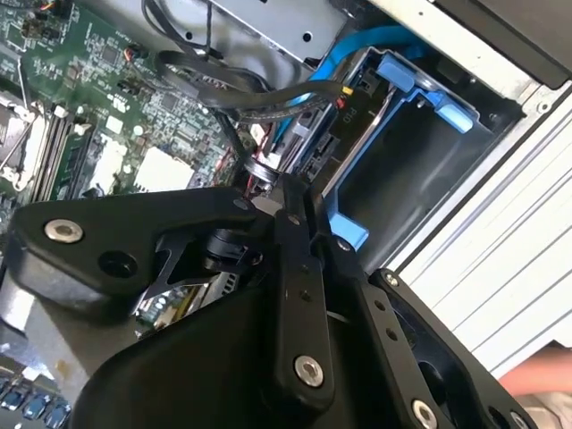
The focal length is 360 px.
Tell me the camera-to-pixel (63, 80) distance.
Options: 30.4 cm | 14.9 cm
30.4 cm
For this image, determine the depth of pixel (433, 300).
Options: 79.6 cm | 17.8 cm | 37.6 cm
37.6 cm
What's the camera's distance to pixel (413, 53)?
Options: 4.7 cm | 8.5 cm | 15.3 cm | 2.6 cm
15.3 cm
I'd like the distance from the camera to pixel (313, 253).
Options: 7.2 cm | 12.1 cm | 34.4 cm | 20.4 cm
12.1 cm
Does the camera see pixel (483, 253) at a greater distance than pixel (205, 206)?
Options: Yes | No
Yes
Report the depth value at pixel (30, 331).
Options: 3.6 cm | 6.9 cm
6.9 cm
